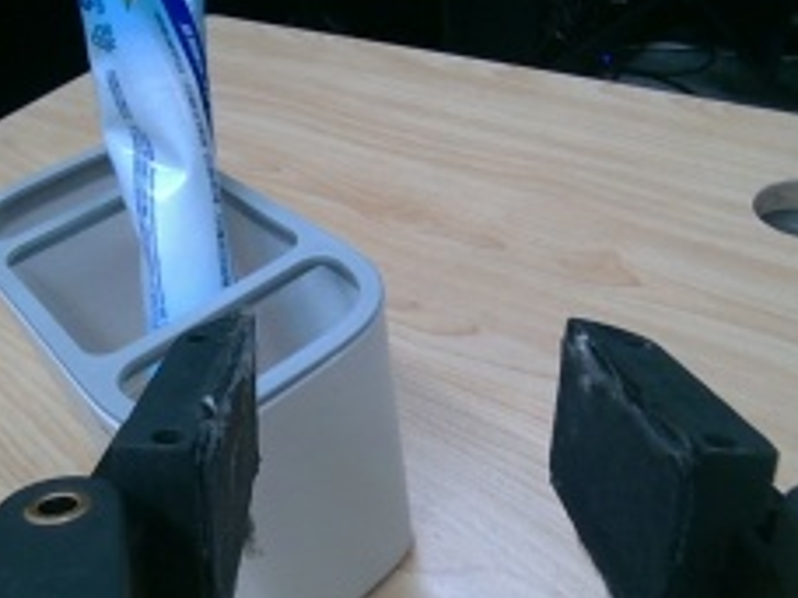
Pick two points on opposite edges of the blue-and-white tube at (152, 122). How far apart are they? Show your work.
Real span ≈ 3.2 cm
Endpoints: (102, 132), (209, 112)
Span in pixels = √((209 − 102)² + (132 − 112)²) = 109 px
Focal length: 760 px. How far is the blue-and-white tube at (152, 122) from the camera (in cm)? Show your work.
Depth = focal length × real span ÷ span in pixels = 760 × 3.2 ÷ 109 = 22.3 cm
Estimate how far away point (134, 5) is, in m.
0.201
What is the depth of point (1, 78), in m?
0.767
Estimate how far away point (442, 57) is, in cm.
54.2
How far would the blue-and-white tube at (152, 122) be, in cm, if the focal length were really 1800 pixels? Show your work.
Depth = focal length × real span ÷ span in pixels = 1800 × 3.2 ÷ 109 = 52.8 cm
